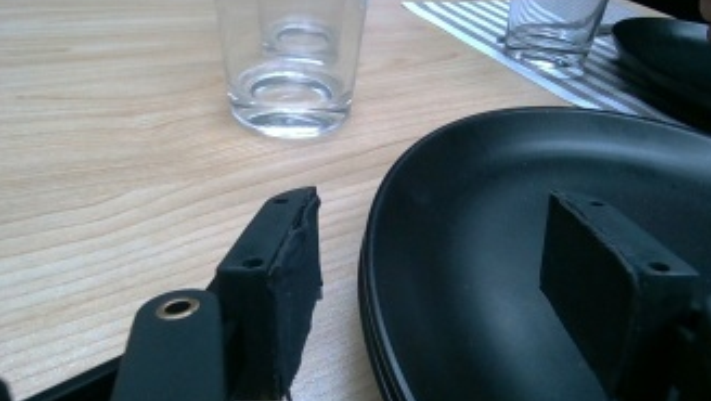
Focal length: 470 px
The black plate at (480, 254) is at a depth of 6 inches.
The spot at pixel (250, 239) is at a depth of 3 inches.
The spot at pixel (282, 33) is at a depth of 8 inches.
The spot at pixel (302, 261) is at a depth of 3 inches.
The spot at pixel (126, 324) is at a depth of 6 inches.
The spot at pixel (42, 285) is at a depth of 6 inches.
